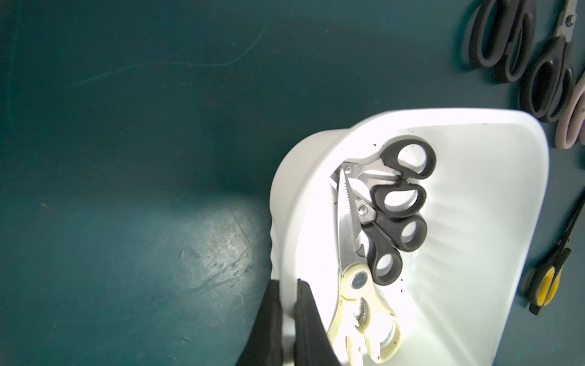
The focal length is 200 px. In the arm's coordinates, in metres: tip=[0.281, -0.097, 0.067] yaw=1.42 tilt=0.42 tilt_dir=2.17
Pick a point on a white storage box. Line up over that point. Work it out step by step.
White storage box: pixel (474, 222)
Where the gripper would land: (265, 236)
Offset right in the picture: about 0.144 m
Offset up in the picture: about 0.010 m
Picture right, in the arm's axes = (cos(yaw), sin(yaw)) = (cos(1.42), sin(1.42)) = (0.150, 0.989)
Picture up, in the arm's axes = (-sin(yaw), cos(yaw)) = (-0.989, 0.150)
Move = offset right * picture right + offset up * picture up = 0.144 * (0.150, 0.989) + 0.010 * (-0.989, 0.150) = (0.012, 0.144) m
Goal = tip + move = (0.281, -0.097) + (0.012, 0.144) = (0.293, 0.047) m
Distance to move = sqrt(0.012^2 + 0.144^2) = 0.144 m
Already lined up (within 0.02 m)? 0.144 >= 0.02, so no
